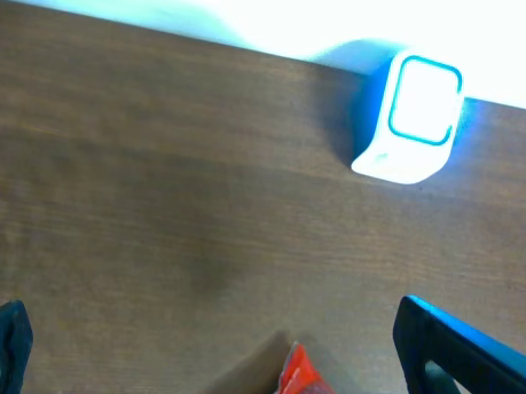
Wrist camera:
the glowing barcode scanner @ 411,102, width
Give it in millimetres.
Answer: 105
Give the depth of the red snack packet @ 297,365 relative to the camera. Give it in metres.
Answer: 0.356
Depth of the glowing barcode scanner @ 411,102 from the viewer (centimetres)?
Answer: 38.4
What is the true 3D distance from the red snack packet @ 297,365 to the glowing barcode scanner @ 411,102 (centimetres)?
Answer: 29.0
